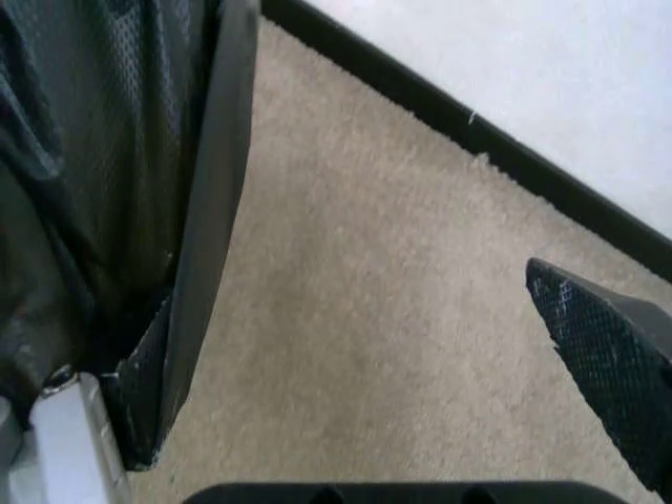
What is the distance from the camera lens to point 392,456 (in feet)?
1.21

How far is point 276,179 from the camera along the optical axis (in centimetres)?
47.1

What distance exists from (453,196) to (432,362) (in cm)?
20.6

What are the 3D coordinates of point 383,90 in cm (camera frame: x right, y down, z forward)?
(8.7, -20.3, 56.1)

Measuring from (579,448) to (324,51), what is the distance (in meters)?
0.56

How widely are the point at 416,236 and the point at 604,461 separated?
0.31 meters

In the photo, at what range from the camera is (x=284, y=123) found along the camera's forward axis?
0.51 meters

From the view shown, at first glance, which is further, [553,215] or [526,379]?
[553,215]

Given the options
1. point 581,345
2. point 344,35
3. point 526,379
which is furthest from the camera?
point 344,35

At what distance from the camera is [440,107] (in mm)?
538

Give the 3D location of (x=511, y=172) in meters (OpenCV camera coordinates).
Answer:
(0.295, -0.101, 0.552)

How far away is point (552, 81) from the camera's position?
0.44 metres

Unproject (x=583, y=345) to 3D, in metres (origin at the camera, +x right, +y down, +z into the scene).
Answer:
(0.067, 0.018, 0.089)

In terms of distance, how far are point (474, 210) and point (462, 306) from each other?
12.9 cm

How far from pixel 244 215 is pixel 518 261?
1.303 ft

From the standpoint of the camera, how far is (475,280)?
47.4 cm

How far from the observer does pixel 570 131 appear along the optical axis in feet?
1.56

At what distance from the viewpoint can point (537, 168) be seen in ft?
1.74

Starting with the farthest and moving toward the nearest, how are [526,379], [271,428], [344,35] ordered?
[344,35], [526,379], [271,428]

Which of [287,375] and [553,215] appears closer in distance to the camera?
[287,375]

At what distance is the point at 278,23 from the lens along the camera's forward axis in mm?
564

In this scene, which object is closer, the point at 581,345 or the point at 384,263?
the point at 581,345

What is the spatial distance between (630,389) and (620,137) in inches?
20.22
